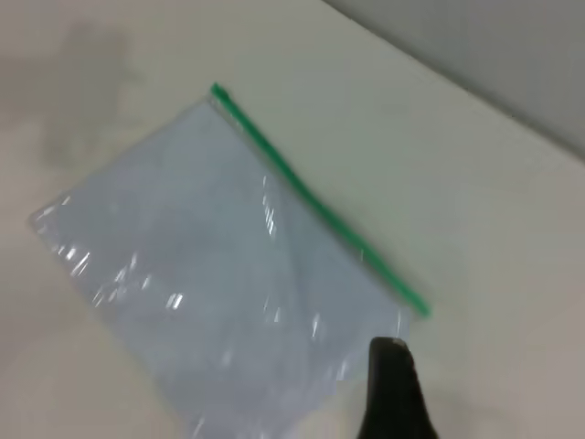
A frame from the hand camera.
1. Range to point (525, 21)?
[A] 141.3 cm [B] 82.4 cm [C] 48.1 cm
[C] 48.1 cm
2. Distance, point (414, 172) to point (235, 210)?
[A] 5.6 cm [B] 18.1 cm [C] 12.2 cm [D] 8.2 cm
[B] 18.1 cm
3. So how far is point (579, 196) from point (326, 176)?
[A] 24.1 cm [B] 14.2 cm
[A] 24.1 cm
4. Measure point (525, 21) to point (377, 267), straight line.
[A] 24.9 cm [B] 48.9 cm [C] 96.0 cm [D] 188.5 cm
[A] 24.9 cm
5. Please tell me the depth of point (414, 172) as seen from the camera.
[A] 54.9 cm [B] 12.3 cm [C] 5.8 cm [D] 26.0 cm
[A] 54.9 cm
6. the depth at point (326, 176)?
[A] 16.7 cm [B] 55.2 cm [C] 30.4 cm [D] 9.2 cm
[B] 55.2 cm
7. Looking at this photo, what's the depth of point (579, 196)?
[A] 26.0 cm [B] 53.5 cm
[B] 53.5 cm
